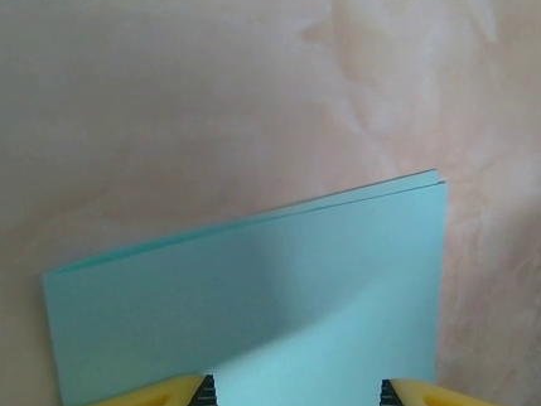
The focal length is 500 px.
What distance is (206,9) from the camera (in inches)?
3.20

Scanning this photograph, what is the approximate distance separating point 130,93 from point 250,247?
3.5 centimetres

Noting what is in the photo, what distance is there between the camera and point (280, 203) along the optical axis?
97 millimetres

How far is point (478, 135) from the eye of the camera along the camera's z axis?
0.131 metres

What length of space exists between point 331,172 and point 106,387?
5.8 centimetres

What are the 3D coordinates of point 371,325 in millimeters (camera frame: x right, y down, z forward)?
(25, 30, 119)

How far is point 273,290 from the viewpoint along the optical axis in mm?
99

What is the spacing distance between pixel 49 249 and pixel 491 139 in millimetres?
114

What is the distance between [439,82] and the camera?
11.8cm

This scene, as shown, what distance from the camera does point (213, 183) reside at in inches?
3.44

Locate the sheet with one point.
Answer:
(276, 291)

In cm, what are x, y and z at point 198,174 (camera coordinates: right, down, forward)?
(-1.2, -0.5, 8.6)

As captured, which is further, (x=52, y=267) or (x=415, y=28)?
(x=415, y=28)

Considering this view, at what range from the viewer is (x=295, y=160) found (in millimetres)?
97

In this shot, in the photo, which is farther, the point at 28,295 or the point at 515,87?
the point at 515,87

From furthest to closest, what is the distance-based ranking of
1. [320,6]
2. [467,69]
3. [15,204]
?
[467,69]
[320,6]
[15,204]

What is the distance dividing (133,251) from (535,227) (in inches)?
5.32

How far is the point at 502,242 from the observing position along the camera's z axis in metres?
0.149
